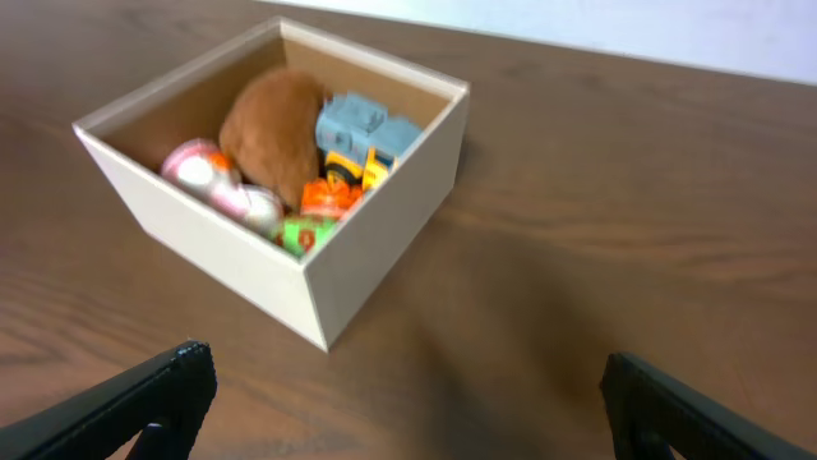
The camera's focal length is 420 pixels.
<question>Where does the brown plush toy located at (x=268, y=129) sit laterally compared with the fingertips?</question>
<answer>left: 101 mm</answer>
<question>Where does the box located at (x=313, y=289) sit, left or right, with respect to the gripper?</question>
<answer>left</answer>
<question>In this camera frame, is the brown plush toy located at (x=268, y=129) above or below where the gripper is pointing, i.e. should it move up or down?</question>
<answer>up</answer>
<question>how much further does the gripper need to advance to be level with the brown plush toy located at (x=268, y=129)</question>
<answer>233 mm</answer>
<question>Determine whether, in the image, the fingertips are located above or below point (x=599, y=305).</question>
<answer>below</answer>
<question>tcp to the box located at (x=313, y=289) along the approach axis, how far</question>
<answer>112 mm</answer>
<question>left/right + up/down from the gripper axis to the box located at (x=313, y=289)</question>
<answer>left: 48 mm / down: 48 mm</answer>
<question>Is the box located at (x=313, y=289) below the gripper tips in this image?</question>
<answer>no</answer>
